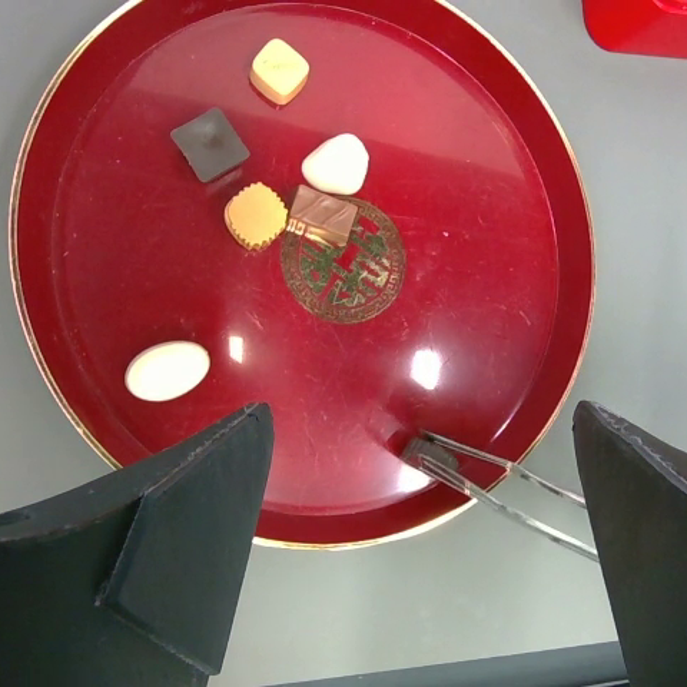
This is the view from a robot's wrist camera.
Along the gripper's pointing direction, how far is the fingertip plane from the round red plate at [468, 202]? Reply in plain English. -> Around 201 millimetres forward.
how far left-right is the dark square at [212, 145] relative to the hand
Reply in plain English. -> It's 100 millimetres left.
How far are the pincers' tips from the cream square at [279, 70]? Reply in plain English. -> 219 millimetres in a straight line.
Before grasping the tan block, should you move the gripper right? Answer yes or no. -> no
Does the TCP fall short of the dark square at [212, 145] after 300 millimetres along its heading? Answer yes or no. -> no
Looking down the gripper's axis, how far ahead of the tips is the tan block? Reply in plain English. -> Approximately 162 millimetres.
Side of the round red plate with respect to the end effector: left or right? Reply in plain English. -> The round red plate? right.
